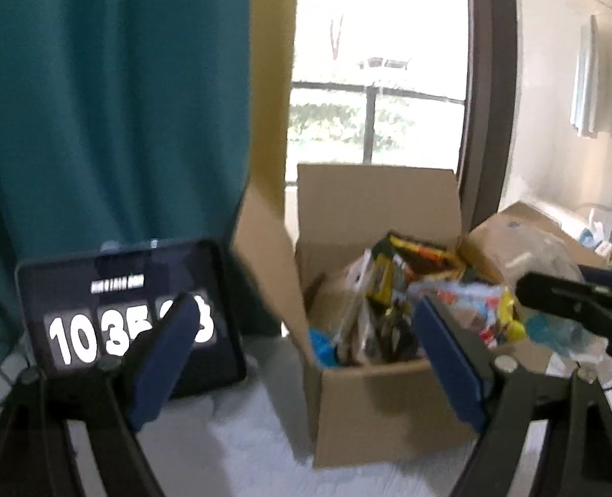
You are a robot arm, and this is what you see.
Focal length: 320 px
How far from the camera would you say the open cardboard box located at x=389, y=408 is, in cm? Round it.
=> ~22 centimeters
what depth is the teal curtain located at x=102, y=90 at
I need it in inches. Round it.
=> ~9 inches
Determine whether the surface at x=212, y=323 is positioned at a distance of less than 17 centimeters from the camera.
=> no
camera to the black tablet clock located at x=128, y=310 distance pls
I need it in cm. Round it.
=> ~28 centimeters
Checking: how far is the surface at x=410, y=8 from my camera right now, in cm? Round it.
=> ~153 centimeters
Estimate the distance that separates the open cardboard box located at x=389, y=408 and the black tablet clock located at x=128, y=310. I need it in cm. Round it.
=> ~26 centimeters
